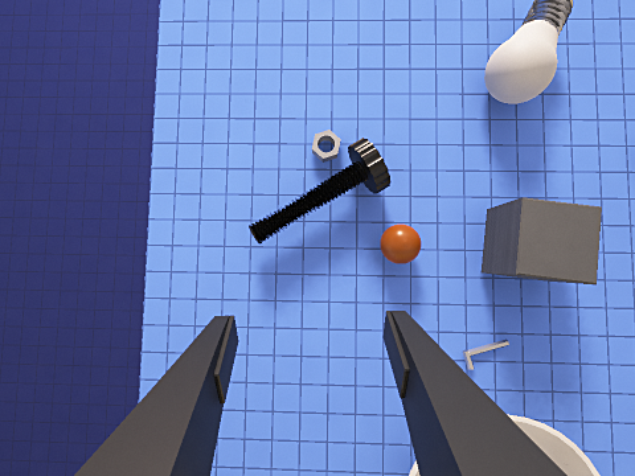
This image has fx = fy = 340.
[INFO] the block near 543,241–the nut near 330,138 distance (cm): 15.4
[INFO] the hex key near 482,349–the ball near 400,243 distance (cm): 9.8
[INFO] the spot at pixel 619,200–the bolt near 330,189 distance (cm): 21.3
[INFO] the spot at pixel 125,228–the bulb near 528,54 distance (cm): 111.3
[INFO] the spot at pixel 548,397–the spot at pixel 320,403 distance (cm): 16.0
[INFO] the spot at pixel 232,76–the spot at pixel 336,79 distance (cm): 8.1
